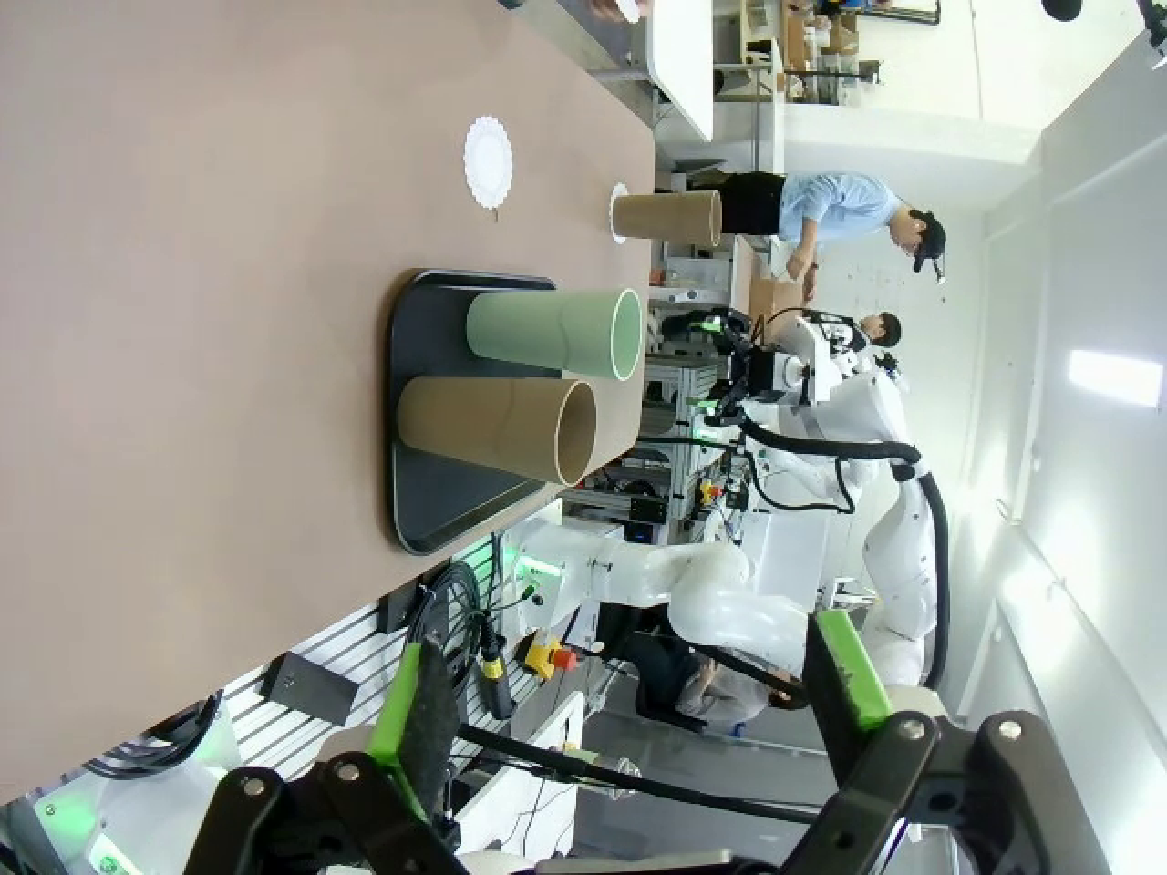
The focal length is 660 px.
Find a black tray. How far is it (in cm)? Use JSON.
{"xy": [440, 496], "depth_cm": 63.9}
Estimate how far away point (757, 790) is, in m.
3.588
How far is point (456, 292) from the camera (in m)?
0.621
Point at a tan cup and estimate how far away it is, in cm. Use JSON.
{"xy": [520, 427], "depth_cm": 50.0}
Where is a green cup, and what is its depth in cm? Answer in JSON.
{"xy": [586, 332], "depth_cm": 58.1}
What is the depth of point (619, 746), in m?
3.995
